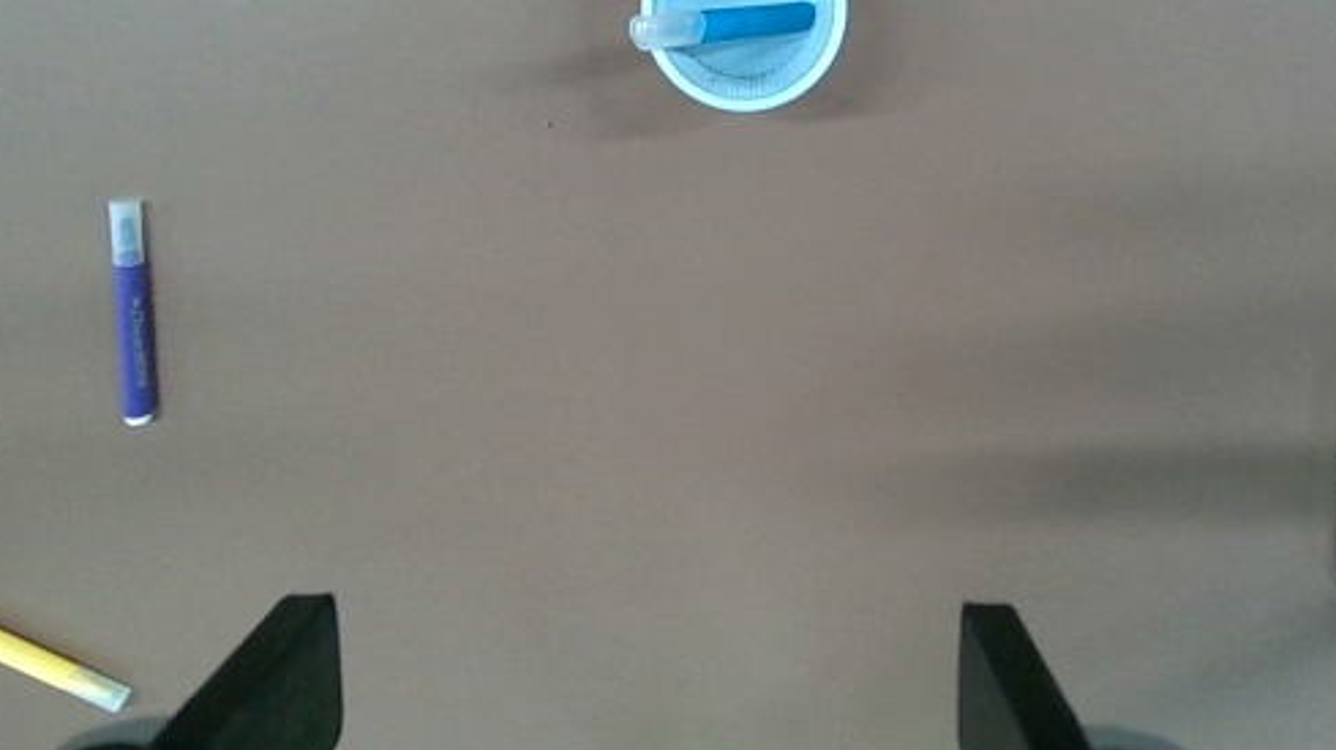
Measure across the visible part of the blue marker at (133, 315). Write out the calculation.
Real size ≈ 13.2 cm
Edge pixels: (125, 199), (141, 425)
Size in pixels = sqrt((141 - 125)^2 + (425 - 199)^2) = 227 px
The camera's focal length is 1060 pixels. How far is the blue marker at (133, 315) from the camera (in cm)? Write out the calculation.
Distance = focal length * real size / size in pixels = 1060 * 13.2 / 227 = 61.6 cm
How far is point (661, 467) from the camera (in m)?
0.62
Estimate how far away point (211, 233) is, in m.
0.59
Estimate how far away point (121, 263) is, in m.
0.58
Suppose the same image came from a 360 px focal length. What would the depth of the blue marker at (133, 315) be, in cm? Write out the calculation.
Distance = focal length * real size / size in pixels = 360 * 13.2 / 227 = 20.9 cm
